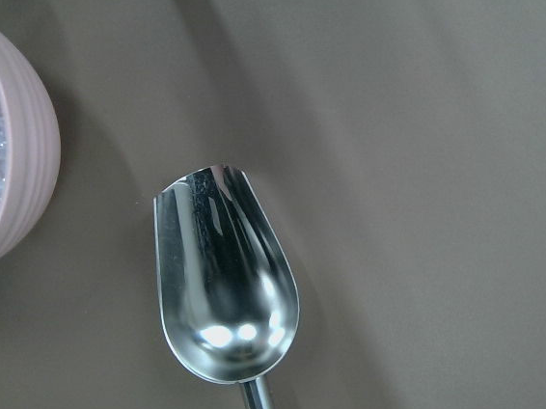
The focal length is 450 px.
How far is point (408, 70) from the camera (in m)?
0.30
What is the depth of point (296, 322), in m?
0.28
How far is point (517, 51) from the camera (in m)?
0.29
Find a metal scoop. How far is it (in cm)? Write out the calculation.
Location: (224, 281)
Endpoints: (161, 315), (298, 299)
Span in pixels = sqrt((298 - 161)**2 + (315 - 299)**2) = 138 px
Real span ~ 9.6 cm
Distance = focal length * real span / span in pixels = 450 * 9.6 / 138 = 31.3 cm
